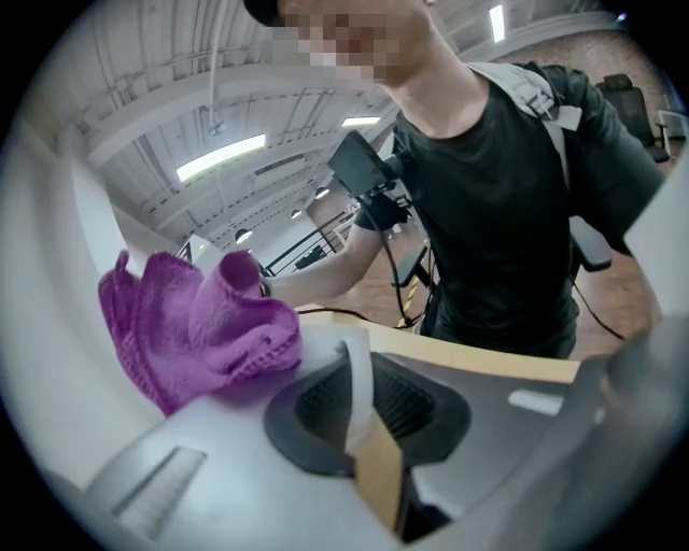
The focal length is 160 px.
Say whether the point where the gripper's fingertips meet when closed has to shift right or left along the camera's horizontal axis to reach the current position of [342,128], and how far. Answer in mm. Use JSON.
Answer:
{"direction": "left", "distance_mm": 260}

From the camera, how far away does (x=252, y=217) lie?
4.208 meters

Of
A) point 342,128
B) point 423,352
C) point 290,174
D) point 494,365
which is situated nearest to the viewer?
point 494,365

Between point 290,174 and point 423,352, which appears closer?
point 423,352

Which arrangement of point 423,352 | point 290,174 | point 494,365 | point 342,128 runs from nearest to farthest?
1. point 494,365
2. point 423,352
3. point 342,128
4. point 290,174

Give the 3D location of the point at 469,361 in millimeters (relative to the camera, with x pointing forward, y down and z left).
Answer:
(127, 85, -113)

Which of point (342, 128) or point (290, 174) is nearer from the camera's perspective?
point (342, 128)

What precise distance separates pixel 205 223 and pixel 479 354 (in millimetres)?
4987

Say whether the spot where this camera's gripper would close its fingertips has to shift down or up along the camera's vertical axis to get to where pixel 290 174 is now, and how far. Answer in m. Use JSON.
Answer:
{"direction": "up", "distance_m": 2.735}

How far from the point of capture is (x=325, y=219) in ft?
14.204

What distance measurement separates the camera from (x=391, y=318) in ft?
5.585

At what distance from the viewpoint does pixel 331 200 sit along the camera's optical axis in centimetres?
435.8

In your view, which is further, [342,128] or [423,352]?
[342,128]

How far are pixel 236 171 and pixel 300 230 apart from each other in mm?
2399

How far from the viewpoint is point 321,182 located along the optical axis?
4.562 m

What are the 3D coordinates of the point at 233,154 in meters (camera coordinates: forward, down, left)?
(1.385, -1.402, 1.402)

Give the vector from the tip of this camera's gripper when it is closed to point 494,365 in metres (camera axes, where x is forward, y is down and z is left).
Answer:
(-0.001, 0.030, -0.121)

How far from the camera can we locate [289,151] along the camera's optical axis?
270.4 cm

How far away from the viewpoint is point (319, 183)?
456.1cm

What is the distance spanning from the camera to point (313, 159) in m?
3.710

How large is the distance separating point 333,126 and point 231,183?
8.292ft

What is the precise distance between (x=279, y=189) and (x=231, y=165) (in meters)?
1.787

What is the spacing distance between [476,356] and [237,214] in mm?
4792

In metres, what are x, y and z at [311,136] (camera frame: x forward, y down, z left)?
(2.880, -3.035, 0.911)

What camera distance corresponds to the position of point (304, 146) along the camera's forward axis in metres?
2.871

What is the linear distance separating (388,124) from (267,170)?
3.388 meters

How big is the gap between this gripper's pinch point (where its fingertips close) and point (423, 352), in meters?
0.099
